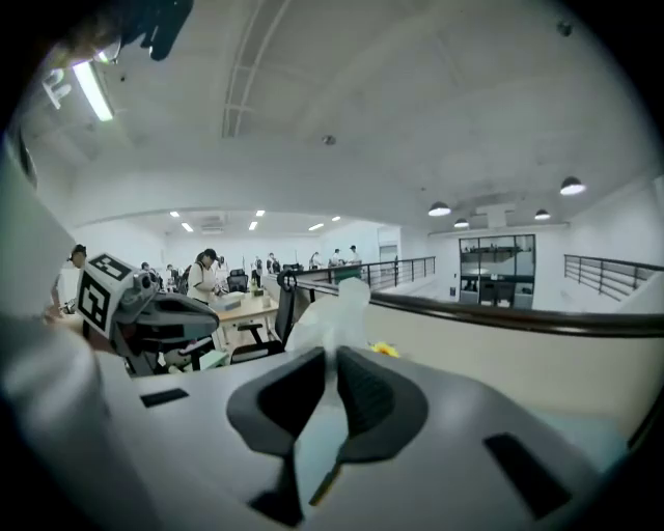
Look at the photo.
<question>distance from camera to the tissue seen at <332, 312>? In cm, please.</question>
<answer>11.5 centimeters</answer>
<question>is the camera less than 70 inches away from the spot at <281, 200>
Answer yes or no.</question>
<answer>No</answer>
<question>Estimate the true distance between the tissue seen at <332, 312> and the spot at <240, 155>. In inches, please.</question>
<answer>125.0 inches</answer>
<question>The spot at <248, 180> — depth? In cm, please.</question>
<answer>225.5 centimeters</answer>
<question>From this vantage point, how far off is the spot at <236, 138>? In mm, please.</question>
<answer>1984 millimeters</answer>
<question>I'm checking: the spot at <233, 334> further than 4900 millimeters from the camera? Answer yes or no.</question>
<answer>No</answer>
